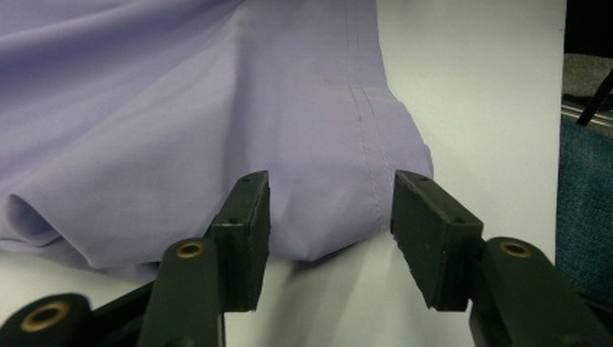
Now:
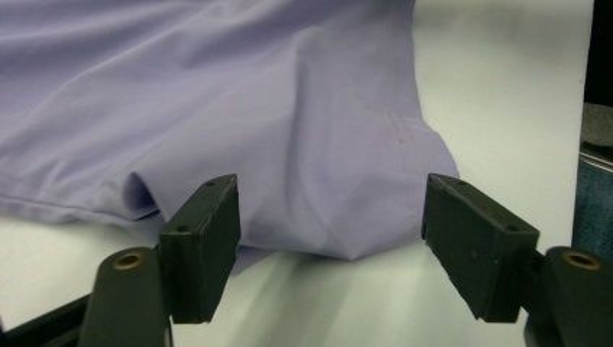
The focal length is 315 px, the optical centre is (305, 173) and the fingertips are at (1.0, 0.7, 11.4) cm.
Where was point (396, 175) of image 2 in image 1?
[355, 158]
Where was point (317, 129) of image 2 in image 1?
[266, 111]
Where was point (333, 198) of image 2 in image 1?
[287, 191]
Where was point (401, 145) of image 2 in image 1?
[361, 122]
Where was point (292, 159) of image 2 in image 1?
[236, 150]
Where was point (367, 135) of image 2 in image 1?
[324, 113]
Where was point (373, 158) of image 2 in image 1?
[331, 139]
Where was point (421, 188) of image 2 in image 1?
[384, 172]
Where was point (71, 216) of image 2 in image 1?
out of view
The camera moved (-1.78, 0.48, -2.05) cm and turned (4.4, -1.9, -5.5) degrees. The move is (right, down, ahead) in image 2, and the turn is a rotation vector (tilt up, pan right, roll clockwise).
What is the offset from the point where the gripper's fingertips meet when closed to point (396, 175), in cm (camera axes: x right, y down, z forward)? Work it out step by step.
Same point in image 1: (355, 158)
Lens distortion: small
Corrected for the turn = (355, 158) rotated by (-4.4, 1.9, 5.5) degrees = (366, 188)
Shift in x = 366 - 396 = -30 px
Pixels from centre = 366 - 305 = 61 px
Depth = (focal length * move right - pixels from centre * move ahead) / shift = (315 * (-1.78) - 61 * (-2.05)) / (-30) = (-560.7 - (-125.05)) / (-30) = -435.65 / (-30) = 14.5 cm
Right of the camera = (x - centre x) * depth / focal length = (396 - 305) * 14.5 / 315 = 4.2 cm
Down from the camera = (y - centre y) * depth / focal length = (175 - 173) * 14.5 / 315 = 0.1 cm
From the fingertips = (right, down, depth) - fingertips = (4.2, 0.1, 14.5) - (1.0, 0.7, 11.4) = (3.2, -0.6, 3.1) cm
Between the fingers? no
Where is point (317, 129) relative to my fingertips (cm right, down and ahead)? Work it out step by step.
Same point in image 1: (266, 111)
Lens distortion: small
Corrected for the turn = (266, 111) rotated by (-4.4, 1.9, 5.5) degrees = (282, 133)
Shift in x = 282 - 317 = -35 px
Pixels from centre = 282 - 305 = -23 px
Depth = (focal length * move right - pixels from centre * move ahead) / shift = (315 * (-1.78) - (-23) * (-2.05)) / (-35) = (-560.7 - 47.15) / (-35) = -607.85 / (-35) = 17.4 cm
Right of the camera = (x - centre x) * depth / focal length = (317 - 305) * 17.4 / 315 = 0.7 cm
Down from the camera = (y - centre y) * depth / focal length = (129 - 173) * 17.4 / 315 = -2.4 cm
From the fingertips = (right, down, depth) - fingertips = (0.7, -2.4, 17.4) - (1.0, 0.7, 11.4) = (-0.3, -3.1, 6.0) cm
Between the fingers? no
